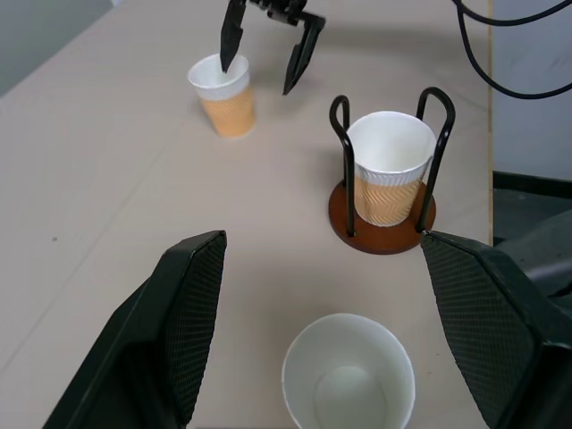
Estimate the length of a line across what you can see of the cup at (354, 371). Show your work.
Actual span ≈ 7.6 cm
Endpoints: (282, 371), (412, 371)
Span in the image = 412 - 282 = 130 px
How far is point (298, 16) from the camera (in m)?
0.367
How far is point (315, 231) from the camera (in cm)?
36.0
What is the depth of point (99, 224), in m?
0.417
